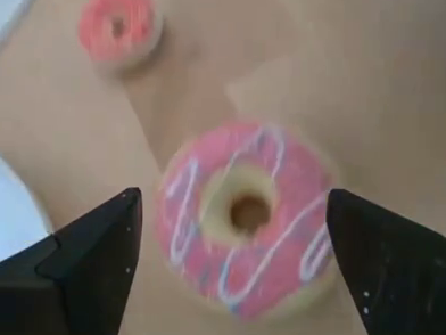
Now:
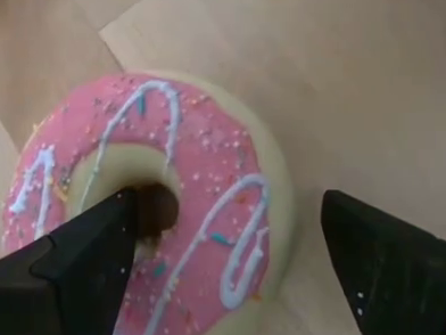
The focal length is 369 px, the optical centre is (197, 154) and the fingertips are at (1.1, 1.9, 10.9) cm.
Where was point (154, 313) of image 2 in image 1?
[252, 278]
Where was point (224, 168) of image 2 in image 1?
[310, 189]
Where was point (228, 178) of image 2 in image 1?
[311, 196]
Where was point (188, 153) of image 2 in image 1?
[286, 177]
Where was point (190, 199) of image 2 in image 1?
[284, 207]
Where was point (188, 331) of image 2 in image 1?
[275, 292]
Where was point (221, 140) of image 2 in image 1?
[308, 172]
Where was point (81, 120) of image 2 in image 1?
[218, 146]
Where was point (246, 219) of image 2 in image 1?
[321, 225]
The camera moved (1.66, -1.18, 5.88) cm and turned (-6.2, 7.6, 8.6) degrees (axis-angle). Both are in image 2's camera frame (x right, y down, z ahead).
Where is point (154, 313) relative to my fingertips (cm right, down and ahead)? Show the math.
Match in image 1: (252, 278)
Lens distortion: small
Without the rotation = (252, 278) rotated by (6.2, -7.6, -8.6) degrees = (216, 228)
Disparity in y = 228 - 313 = -85 px
Pixels from centre = 228 - 154 = 74 px
Depth = (focal length * move down - pixels from centre * move ahead) / disparity = (369 * (-1.18) - 74 * 5.88) / (-85) = (-435.42 - 435.12) / (-85) = -870.54 / (-85) = 10.2 cm
Right of the camera = (x - centre x) * depth / focal length = (154 - 197) * 10.2 / 369 = -1.2 cm
Down from the camera = (y - centre y) * depth / focal length = (313 - 154) * 10.2 / 369 = 4.4 cm
Offset = (right, down, depth) - fingertips = (-1.2, 4.4, 10.2) - (1.1, 1.9, 10.9) = (-2.3, 2.5, -0.7) cm
Between the fingers? no
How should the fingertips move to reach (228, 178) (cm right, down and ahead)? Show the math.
Match in image 1: (311, 196)
Lens distortion: small
Without the rotation = (311, 196) rotated by (6.2, -7.6, -8.6) degrees = (261, 142)
Disparity in y = 142 - 178 = -36 px
Pixels from centre = 142 - 154 = -12 px
Depth = (focal length * move down - pixels from centre * move ahead) / disparity = (369 * (-1.18) - (-12) * 5.88) / (-36) = (-435.42 - (-70.56)) / (-36) = -364.86 / (-36) = 10.1 cm
Right of the camera = (x - centre x) * depth / focal length = (228 - 197) * 10.1 / 369 = 0.8 cm
Down from the camera = (y - centre y) * depth / focal length = (178 - 154) * 10.1 / 369 = 0.7 cm
Offset = (right, down, depth) - fingertips = (0.8, 0.7, 10.1) - (1.1, 1.9, 10.9) = (-0.3, -1.2, -0.8) cm
Between the fingers? maybe
